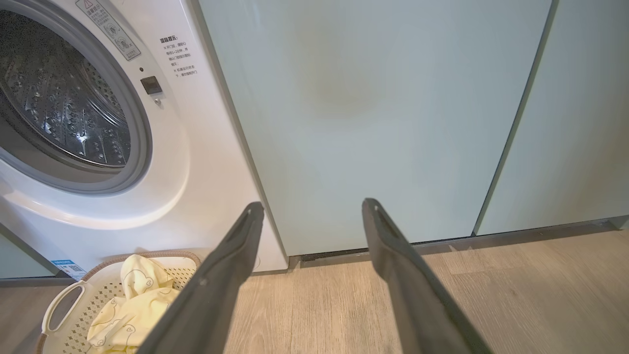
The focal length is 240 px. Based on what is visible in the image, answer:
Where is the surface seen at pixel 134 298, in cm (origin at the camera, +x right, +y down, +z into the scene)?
(-37.3, 24.8, 47.6)

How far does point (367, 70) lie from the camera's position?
0.310 meters

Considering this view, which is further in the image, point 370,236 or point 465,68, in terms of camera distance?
point 465,68

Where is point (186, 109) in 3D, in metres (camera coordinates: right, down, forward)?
(-0.182, -0.097, 0.333)

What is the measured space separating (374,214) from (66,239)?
0.724 m

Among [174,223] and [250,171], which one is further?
[174,223]

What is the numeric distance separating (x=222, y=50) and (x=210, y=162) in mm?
175

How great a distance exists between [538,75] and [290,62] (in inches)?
13.62

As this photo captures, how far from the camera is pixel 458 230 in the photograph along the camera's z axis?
51.8cm

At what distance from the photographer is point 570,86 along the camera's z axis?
332 mm

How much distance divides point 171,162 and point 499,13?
1.703 feet

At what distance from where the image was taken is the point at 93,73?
0.375m

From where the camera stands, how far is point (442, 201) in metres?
0.464

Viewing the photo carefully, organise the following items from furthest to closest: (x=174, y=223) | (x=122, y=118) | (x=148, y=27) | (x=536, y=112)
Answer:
(x=174, y=223), (x=122, y=118), (x=536, y=112), (x=148, y=27)

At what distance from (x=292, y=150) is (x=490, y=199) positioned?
40.1 centimetres

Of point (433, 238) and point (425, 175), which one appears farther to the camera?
point (433, 238)

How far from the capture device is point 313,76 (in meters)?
0.313

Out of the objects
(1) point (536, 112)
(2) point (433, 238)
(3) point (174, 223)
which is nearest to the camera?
(1) point (536, 112)

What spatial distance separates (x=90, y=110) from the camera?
426mm

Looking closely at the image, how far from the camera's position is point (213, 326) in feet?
0.199

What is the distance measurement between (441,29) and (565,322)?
59.3 cm

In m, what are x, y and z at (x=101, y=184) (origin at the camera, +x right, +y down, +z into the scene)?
(-0.408, 0.012, 0.439)

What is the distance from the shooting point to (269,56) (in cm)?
29.5
